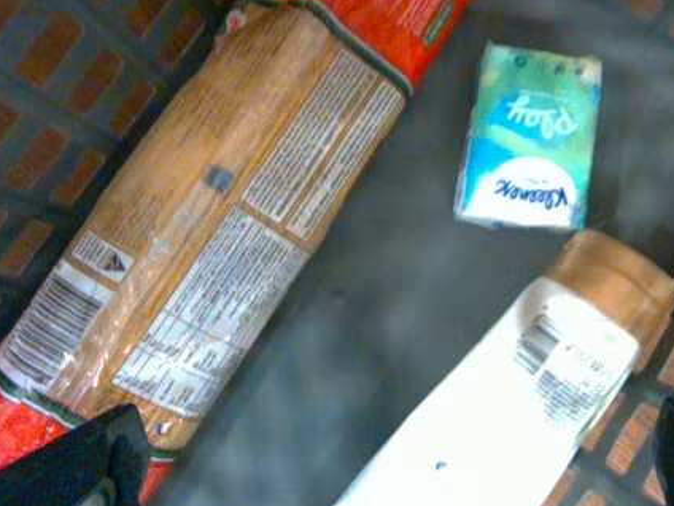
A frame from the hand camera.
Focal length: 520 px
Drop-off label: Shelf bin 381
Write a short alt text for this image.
Overhead view of a few packaged goods seen between dark gripper fingers.
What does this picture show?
A long brown and red package, a small blue-green Kleenex pack and a white bottle with a tan cap lie on a dark surface with slotted, crate-like sides.
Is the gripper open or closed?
The gripper looks open, with its dark fingers far apart at the left and right edges.
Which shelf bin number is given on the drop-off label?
The drop-off label gives shelf bin 381.
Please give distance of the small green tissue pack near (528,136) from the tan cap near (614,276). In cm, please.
roughly 6.8 centimetres
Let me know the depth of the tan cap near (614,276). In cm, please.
The depth is 18.4 centimetres.
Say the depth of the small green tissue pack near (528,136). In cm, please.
It's 20.8 centimetres away.
